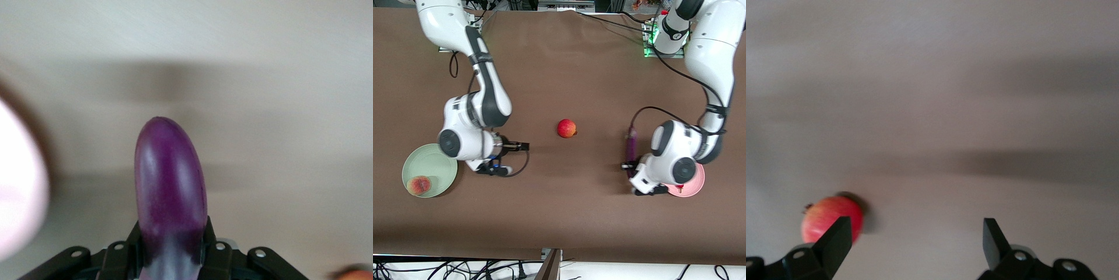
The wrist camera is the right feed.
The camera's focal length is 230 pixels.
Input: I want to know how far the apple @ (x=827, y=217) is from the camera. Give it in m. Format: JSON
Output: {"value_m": 0.293}
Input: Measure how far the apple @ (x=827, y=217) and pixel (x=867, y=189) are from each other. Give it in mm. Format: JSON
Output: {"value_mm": 62}
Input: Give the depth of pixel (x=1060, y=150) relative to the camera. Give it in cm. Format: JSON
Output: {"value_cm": 23.0}
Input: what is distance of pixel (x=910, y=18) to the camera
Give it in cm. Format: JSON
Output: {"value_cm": 22.2}
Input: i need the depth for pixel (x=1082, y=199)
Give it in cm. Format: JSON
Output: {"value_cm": 24.3}
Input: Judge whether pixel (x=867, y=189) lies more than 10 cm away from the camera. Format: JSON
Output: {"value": true}
